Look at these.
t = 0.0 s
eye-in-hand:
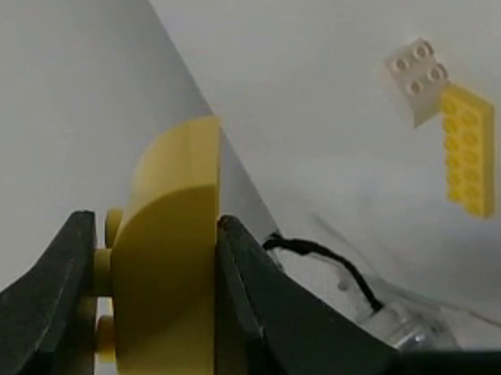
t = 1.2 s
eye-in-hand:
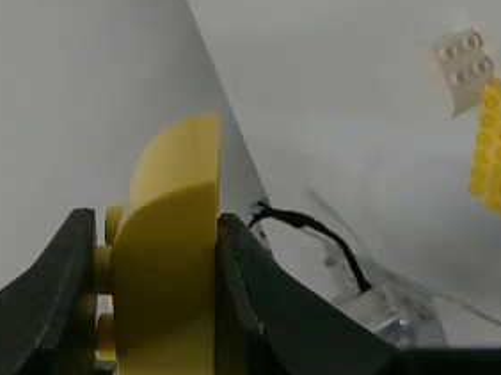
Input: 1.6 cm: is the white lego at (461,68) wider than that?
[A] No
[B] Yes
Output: B
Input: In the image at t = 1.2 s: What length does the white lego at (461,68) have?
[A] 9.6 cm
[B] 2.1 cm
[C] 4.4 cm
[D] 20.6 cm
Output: C
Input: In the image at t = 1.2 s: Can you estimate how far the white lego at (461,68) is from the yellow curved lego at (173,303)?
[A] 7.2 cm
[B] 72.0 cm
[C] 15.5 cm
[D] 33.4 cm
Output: D
